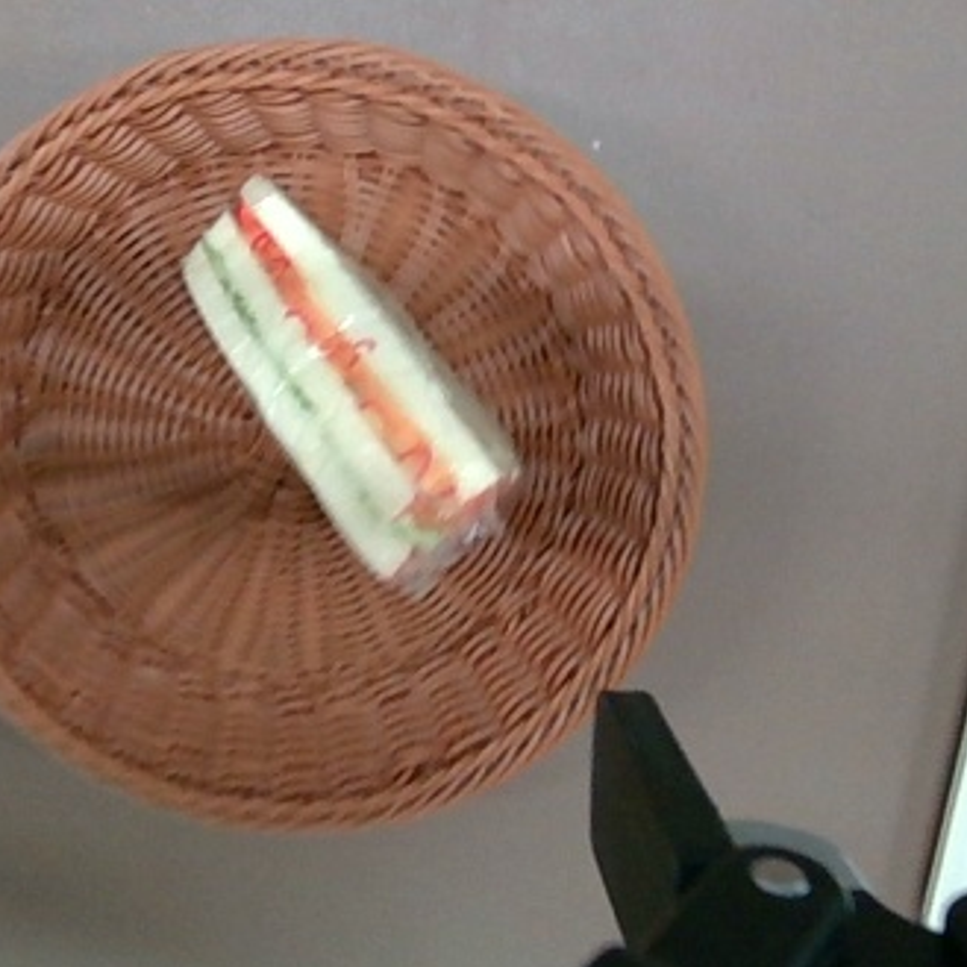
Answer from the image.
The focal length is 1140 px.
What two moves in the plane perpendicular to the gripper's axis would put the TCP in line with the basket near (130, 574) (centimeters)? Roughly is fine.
left 8, then down 9
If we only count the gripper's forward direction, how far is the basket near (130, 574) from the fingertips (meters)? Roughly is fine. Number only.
0.29
